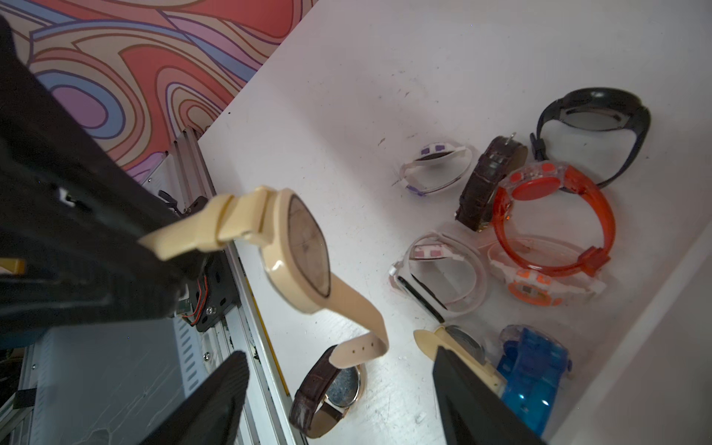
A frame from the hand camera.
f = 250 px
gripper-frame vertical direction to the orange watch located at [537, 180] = up
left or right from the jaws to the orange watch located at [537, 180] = right
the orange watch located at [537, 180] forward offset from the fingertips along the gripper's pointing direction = 4.3 inches
